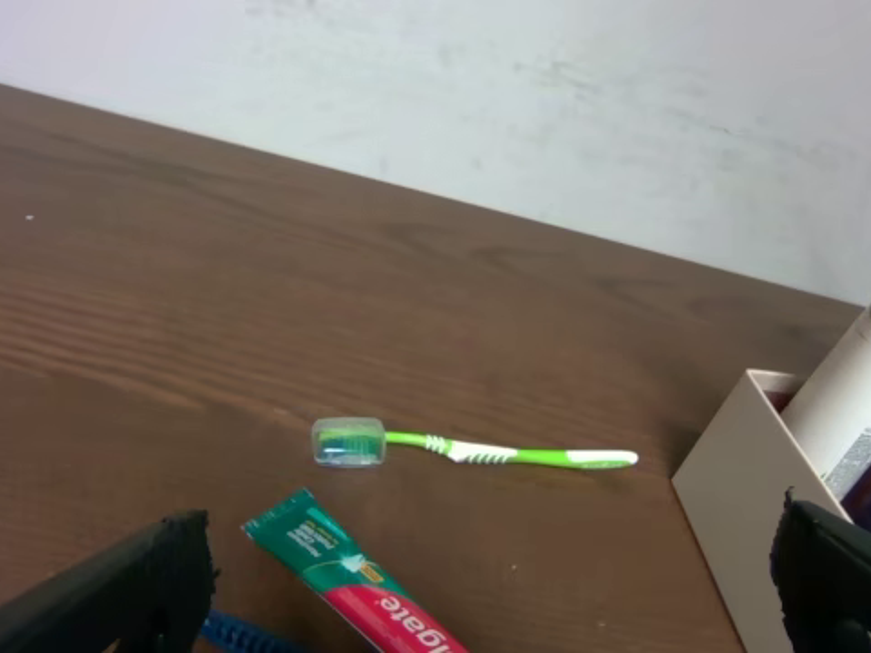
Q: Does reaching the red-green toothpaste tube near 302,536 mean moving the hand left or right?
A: left
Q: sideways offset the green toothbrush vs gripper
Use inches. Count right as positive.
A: -2.7
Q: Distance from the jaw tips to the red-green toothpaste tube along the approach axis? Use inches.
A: 4.7
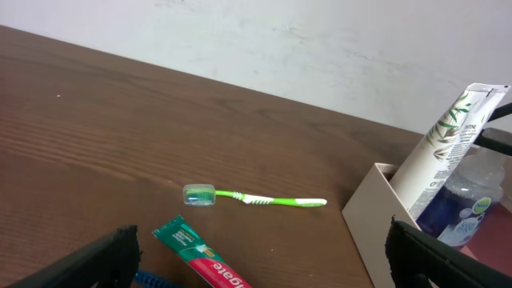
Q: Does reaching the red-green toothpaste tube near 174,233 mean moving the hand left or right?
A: left
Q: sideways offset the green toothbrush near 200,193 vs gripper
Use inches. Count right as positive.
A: -2.7
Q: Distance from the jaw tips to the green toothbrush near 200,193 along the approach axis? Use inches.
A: 7.1
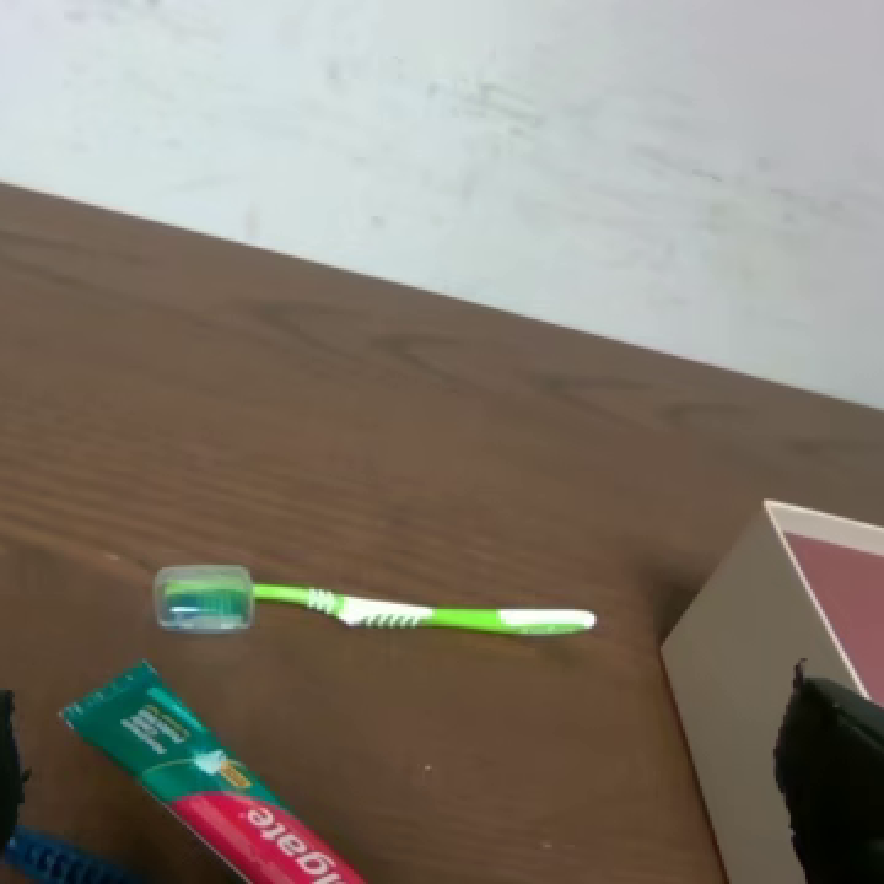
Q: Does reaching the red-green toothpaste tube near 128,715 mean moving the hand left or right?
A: left
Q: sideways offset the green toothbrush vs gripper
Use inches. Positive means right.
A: -2.7
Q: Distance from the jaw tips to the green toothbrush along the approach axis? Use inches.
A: 7.1
